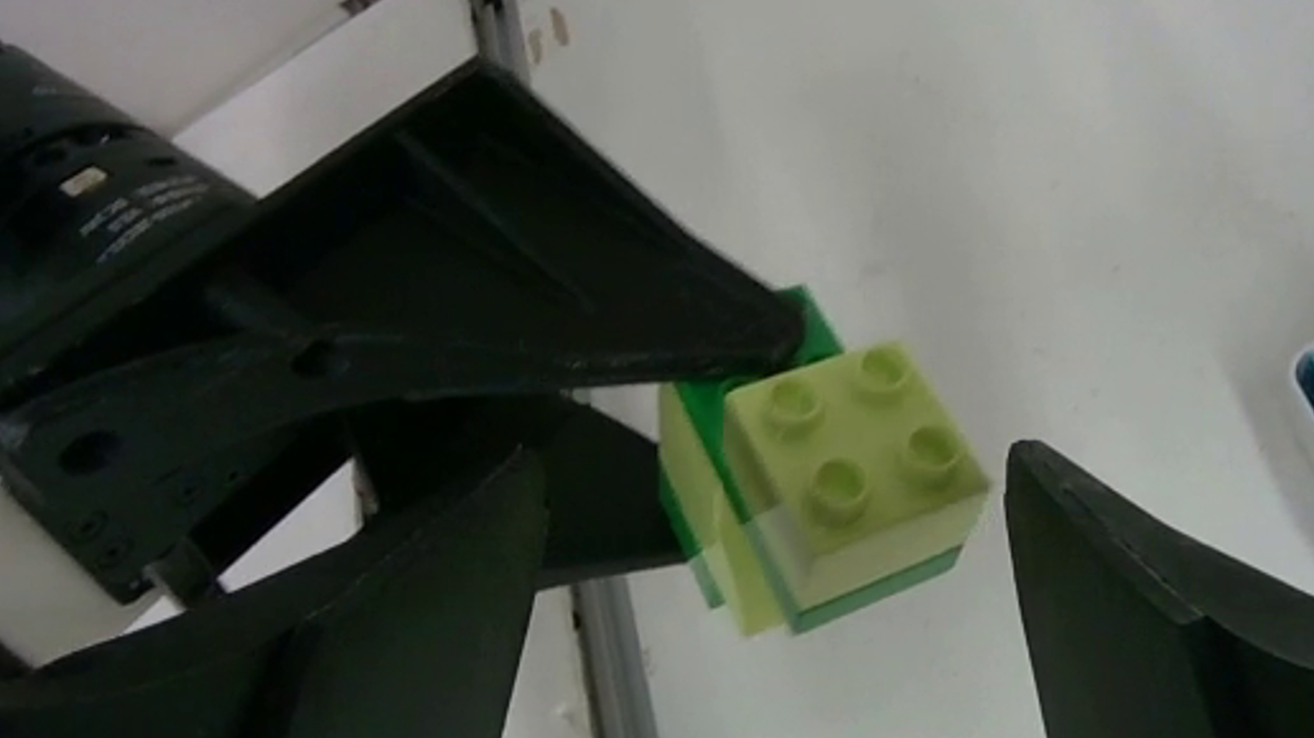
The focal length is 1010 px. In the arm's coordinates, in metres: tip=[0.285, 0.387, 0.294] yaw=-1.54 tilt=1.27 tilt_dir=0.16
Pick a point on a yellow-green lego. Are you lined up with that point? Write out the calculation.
Yellow-green lego: at (864, 484)
Spot straight below the gripper: (779, 470)
Error right in the picture ≈ 0.013 m
Error up in the picture ≈ -0.003 m
Picture right, in the arm's axes = (cos(yaw), sin(yaw)) = (cos(-1.54), sin(-1.54)) = (0.031, -1.000)
Picture up, in the arm's axes = (-sin(yaw), cos(yaw)) = (1.000, 0.031)
Move = error right × picture right + error up × picture up = 0.013 × (0.031, -1.000) + (-0.003) × (1.000, 0.031) = (-0.003, -0.013) m
New position = tip + move = (0.285, 0.387) + (-0.003, -0.013) = (0.282, 0.374) m
Distance to move = √((-0.003)² + (-0.013)²) = 0.013 m
Lined up (within 0.02 m)? 0.013 < 0.02, so yes
